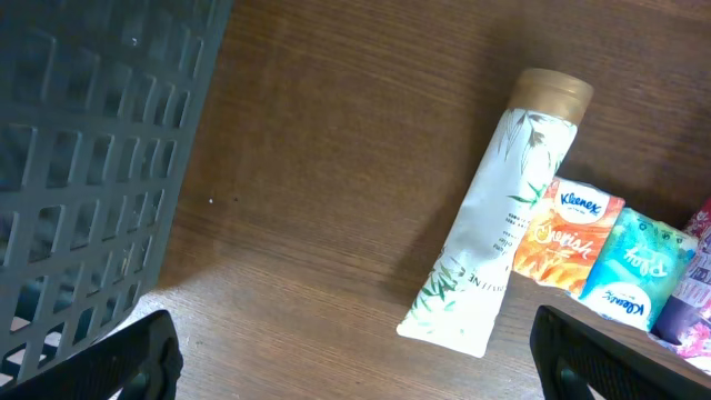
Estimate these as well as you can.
Input: Report the depth value at the orange pack marked Kleenex.
Output: 25.4 cm
Input: Need to know the nearer one: the grey basket or the teal pack.
Output: The grey basket
Input: How long is the teal pack, measured along its longest visible side?
Output: 7.5 cm
